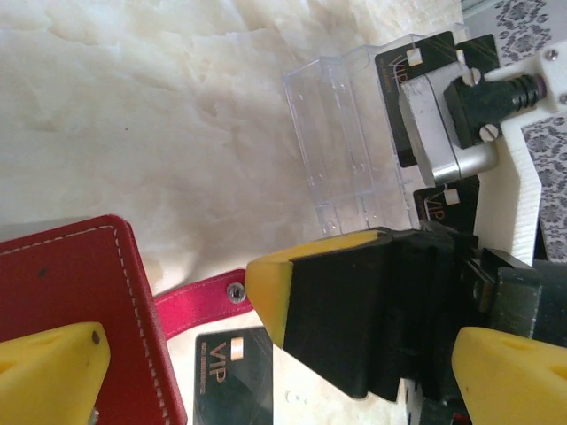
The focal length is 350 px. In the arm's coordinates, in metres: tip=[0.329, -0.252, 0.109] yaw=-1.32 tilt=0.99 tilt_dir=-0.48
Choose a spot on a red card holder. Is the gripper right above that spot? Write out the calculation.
Red card holder: pixel (72, 293)
Spot straight below the gripper: (131, 320)
Error right in the picture ~ -0.039 m
Error up in the picture ~ 0.013 m
Picture right, in the arm's axes = (cos(yaw), sin(yaw)) = (cos(-1.32), sin(-1.32)) = (0.248, -0.969)
Picture up, in the arm's axes = (-sin(yaw), cos(yaw)) = (0.969, 0.248)
Move = error right * picture right + error up * picture up = -0.039 * (0.248, -0.969) + 0.013 * (0.969, 0.248) = (0.003, 0.041) m
Target = tip + move = (0.329, -0.252) + (0.003, 0.041) = (0.332, -0.211) m
Distance to move = sqrt(0.003**2 + 0.041**2) = 0.041 m
Lined up (within 0.02 m)? 0.041 >= 0.02, so no
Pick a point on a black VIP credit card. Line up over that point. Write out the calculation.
Black VIP credit card: pixel (226, 376)
Spot straight below the gripper: (131, 320)
Error right in the picture ~ 0.055 m
Error up in the picture ~ -0.032 m
Picture right, in the arm's axes = (cos(yaw), sin(yaw)) = (cos(-1.32), sin(-1.32)) = (0.248, -0.969)
Picture up, in the arm's axes = (-sin(yaw), cos(yaw)) = (0.969, 0.248)
Move = error right * picture right + error up * picture up = 0.055 * (0.248, -0.969) + (-0.032) * (0.969, 0.248) = (-0.017, -0.061) m
Target = tip + move = (0.329, -0.252) + (-0.017, -0.061) = (0.312, -0.313) m
Distance to move = sqrt((-0.017)**2 + (-0.061)**2) = 0.063 m
Lined up to begin with (within 0.02 m)? 0.063 >= 0.02, so no
